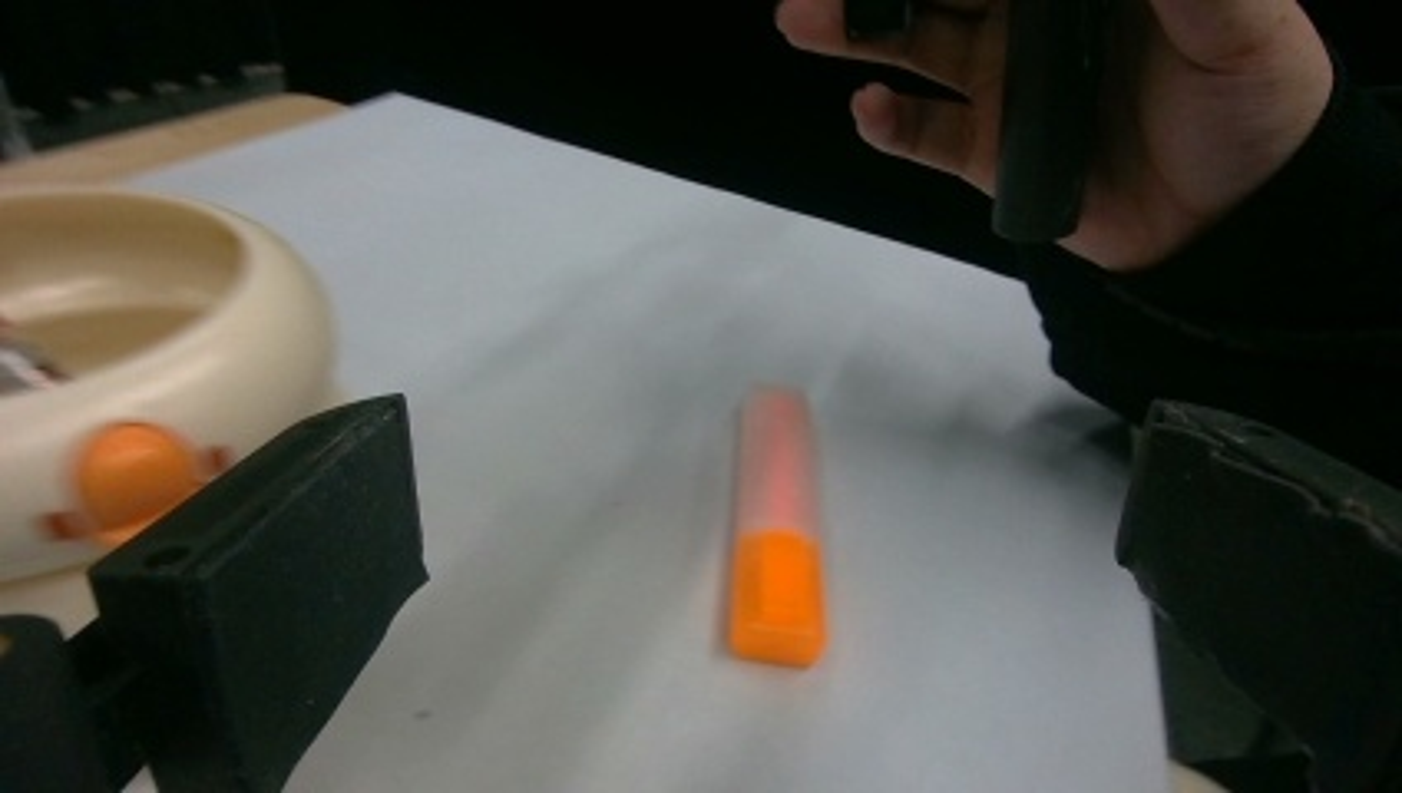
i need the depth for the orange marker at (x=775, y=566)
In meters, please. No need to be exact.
Looks like 0.21 m.

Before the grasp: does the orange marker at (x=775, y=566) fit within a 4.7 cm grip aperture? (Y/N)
Y

